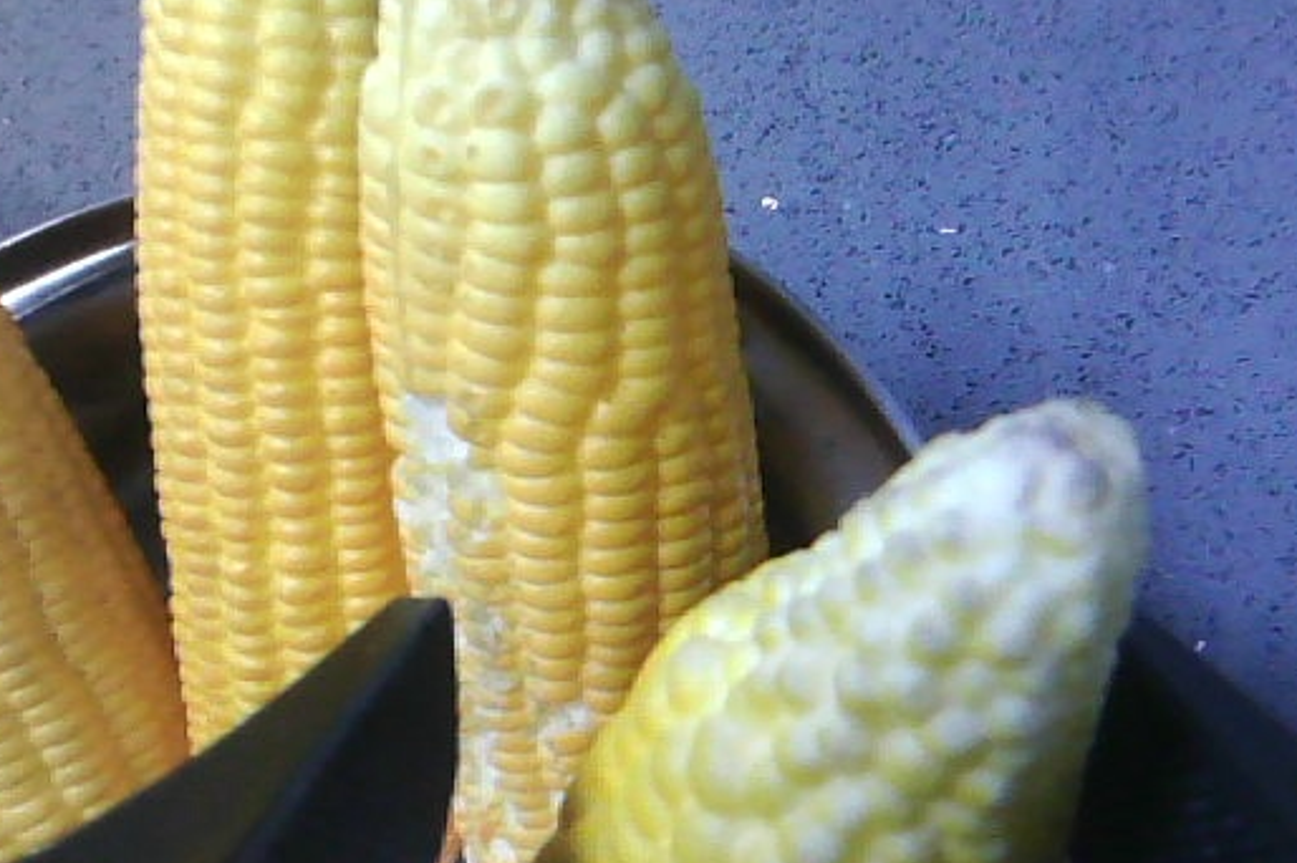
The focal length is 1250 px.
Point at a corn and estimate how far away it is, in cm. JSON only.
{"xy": [816, 821], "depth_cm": 8.9}
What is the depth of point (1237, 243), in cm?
33.3
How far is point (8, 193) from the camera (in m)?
0.442
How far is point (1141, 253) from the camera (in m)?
0.337
